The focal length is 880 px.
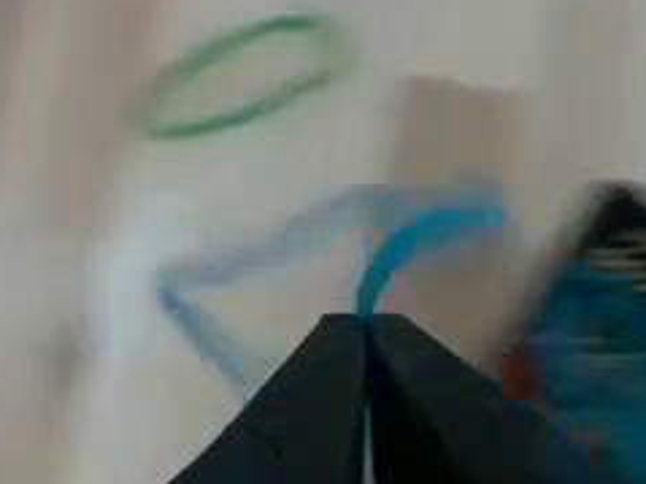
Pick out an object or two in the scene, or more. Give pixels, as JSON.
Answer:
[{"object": "blue band", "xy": [328, 260]}]

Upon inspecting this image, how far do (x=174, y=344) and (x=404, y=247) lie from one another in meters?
0.086

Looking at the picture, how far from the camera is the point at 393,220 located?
306mm

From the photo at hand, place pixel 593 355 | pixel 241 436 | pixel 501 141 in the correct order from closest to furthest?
pixel 241 436, pixel 593 355, pixel 501 141

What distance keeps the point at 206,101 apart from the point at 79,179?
5.3 cm

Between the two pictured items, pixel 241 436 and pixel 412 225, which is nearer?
pixel 241 436

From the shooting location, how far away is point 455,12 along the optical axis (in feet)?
1.027

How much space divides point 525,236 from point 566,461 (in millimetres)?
242

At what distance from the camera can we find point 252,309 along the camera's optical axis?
303 mm

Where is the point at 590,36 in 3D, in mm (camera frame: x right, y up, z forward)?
(95, 74, 313)

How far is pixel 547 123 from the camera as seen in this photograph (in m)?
0.310

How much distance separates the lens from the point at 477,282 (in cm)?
30.5

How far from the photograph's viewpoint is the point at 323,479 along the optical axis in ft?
0.219

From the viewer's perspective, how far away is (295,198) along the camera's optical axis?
306 millimetres

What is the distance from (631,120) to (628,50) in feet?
0.084

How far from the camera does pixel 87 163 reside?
306mm

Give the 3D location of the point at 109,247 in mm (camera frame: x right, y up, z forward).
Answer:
(-75, -2, 303)

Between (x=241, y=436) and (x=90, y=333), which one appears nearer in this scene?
(x=241, y=436)
